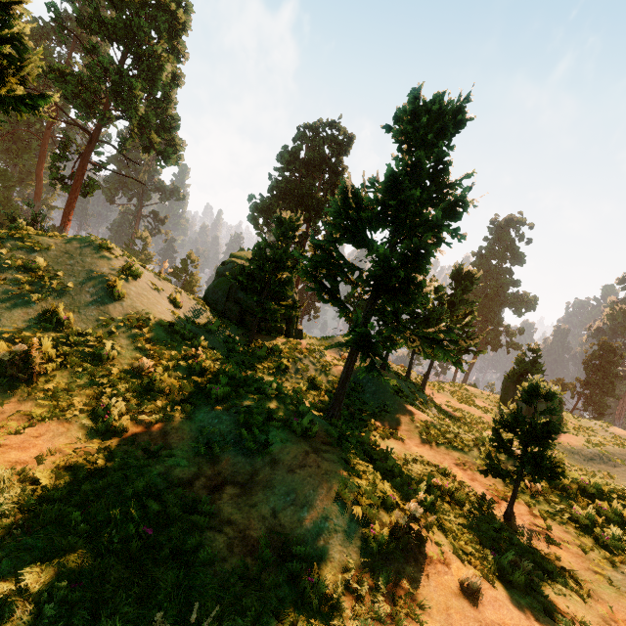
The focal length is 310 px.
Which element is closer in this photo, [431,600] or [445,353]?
[431,600]

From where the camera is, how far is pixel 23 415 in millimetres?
5773

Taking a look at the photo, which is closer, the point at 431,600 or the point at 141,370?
the point at 431,600

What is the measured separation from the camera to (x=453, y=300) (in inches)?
967

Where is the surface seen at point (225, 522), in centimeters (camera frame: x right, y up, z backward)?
(-141, -338, -504)

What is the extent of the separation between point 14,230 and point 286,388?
1049 centimetres

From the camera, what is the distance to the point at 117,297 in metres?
9.43

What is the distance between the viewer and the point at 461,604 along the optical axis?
15.2 ft

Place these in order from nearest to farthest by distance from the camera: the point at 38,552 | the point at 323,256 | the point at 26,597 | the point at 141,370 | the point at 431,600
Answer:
the point at 26,597 < the point at 38,552 < the point at 431,600 < the point at 141,370 < the point at 323,256

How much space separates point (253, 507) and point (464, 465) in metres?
7.86

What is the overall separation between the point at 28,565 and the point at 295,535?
3.40 meters

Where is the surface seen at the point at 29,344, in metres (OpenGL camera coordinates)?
(-6.47, -0.73, -7.15)

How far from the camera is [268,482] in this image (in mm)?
5820

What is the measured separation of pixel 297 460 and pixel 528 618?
14.2 feet

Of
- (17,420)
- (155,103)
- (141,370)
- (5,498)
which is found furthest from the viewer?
(155,103)

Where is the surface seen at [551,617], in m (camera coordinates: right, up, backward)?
(3.92, -5.01, -5.15)

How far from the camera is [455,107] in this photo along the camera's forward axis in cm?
902

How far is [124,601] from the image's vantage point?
3512 mm

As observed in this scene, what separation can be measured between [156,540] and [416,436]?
9.65 m

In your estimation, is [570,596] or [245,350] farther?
[245,350]

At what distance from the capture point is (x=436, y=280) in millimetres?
18391

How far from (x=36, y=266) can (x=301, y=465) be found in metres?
9.27

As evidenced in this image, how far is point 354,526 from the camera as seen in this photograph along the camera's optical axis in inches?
211
